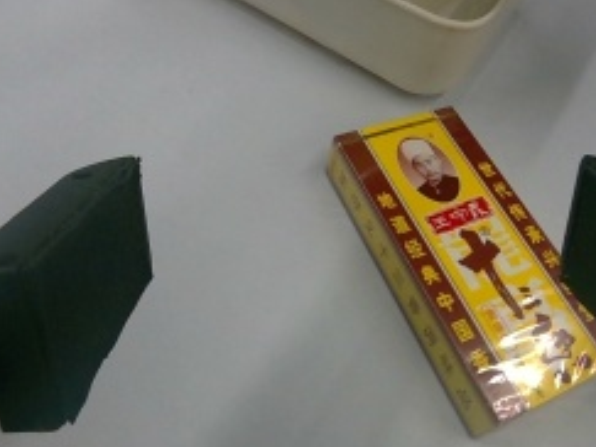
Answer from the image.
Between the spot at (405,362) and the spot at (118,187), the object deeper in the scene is the spot at (405,362).
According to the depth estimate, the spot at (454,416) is 7.1 inches from the camera.
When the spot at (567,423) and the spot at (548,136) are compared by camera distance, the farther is the spot at (548,136).
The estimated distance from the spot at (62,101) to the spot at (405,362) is 7.1 inches.
